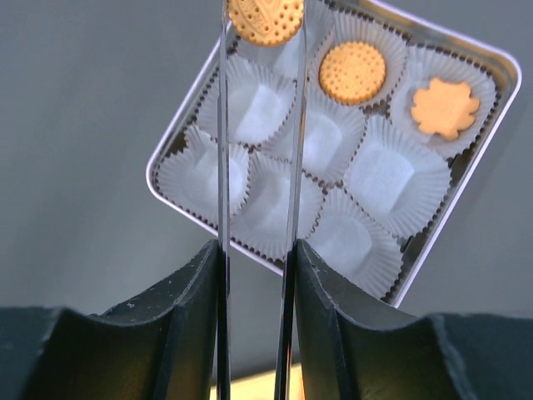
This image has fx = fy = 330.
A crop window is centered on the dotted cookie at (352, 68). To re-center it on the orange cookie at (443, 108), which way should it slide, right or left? right
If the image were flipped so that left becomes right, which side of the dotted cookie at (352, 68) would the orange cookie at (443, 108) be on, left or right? left
